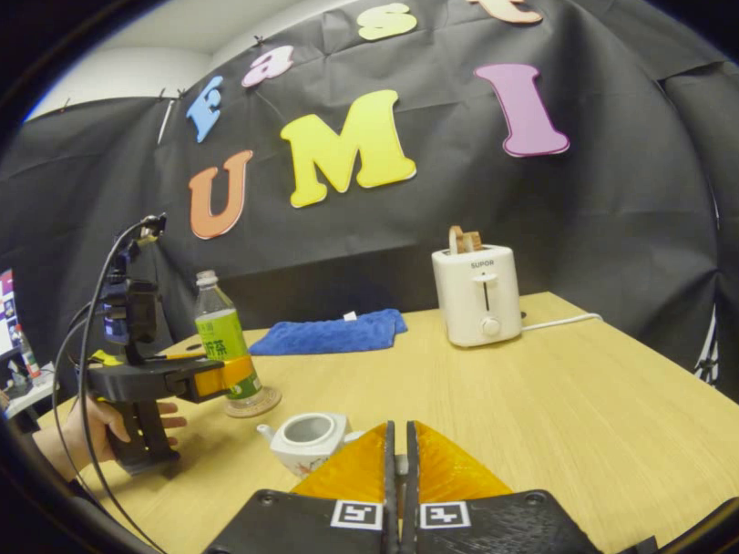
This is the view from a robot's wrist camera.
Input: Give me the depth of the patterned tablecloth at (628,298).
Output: Patterned tablecloth not found.
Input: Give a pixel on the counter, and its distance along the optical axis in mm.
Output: (549,415), 227 millimeters
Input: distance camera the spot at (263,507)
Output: 57 millimeters.
